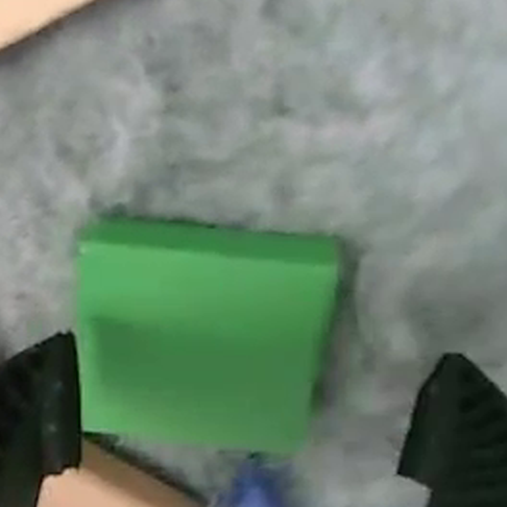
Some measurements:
Verify: width of the green square > 0.02 m? Yes or no? Yes.
What depth does the camera see the green square at in metres? It's 0.121 m away.
